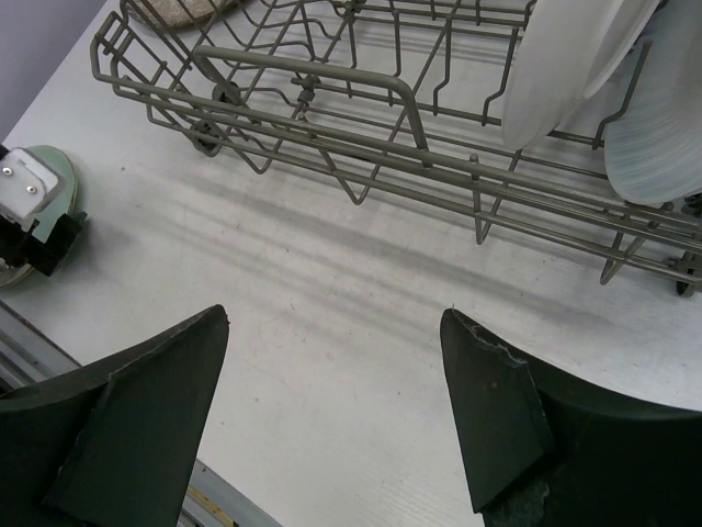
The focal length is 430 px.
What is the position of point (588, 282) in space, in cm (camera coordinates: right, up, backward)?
(18.2, -1.0, -32.8)

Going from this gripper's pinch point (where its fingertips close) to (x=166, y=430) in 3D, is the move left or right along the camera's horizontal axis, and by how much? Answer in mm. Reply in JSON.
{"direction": "left", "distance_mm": 37}

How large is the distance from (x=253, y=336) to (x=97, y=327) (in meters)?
0.19

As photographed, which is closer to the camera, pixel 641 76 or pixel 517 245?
pixel 641 76

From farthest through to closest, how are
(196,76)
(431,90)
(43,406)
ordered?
(196,76) > (431,90) > (43,406)

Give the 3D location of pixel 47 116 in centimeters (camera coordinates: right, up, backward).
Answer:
(-43.7, 22.0, -61.0)

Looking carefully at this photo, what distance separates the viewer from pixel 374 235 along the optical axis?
1.299ft

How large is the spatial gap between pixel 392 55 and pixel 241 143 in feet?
0.62

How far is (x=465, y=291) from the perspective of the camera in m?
0.35

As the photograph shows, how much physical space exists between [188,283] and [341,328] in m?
0.18

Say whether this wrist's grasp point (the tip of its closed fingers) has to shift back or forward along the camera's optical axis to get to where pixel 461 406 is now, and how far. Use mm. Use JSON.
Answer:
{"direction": "back", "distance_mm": 27}

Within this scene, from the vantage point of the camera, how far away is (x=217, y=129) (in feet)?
1.54

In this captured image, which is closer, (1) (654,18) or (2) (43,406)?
(2) (43,406)

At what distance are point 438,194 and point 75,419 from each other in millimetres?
354

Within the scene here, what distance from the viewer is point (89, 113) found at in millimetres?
584

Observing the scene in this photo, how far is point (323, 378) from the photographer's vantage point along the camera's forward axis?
1.202 feet

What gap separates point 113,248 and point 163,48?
0.965 feet

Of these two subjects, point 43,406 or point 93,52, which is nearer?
point 43,406

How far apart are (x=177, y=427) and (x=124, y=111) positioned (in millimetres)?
580

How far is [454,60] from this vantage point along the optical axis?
0.43 m

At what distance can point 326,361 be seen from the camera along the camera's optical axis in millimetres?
370

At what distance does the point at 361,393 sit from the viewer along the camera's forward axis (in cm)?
35.3

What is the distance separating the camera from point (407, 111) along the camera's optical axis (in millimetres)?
201

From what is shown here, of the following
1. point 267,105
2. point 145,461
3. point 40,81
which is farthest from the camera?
point 40,81

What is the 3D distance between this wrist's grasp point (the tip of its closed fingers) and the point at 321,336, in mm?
234

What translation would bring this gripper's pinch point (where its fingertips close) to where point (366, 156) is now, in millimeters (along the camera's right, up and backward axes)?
(16, 86, -115)

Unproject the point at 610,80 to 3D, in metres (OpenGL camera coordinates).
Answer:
(0.223, 0.163, -0.366)
